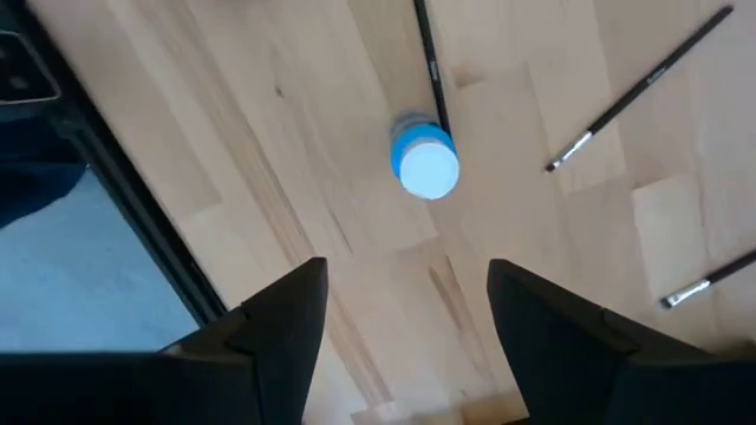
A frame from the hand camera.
<question>the depth at the blue-capped bottle near column 424, row 164 in centimetres?</question>
<answer>17.4 cm.</answer>
<question>What is the forward (approach-axis) distance from the jaw tips to the thin dark brush near column 430, row 69 in centimetres?</question>
<answer>17.0 cm.</answer>
<question>Which way must you shift to be aligned with the blue-capped bottle near column 424, row 164: left or right?</question>
<answer>Right.</answer>
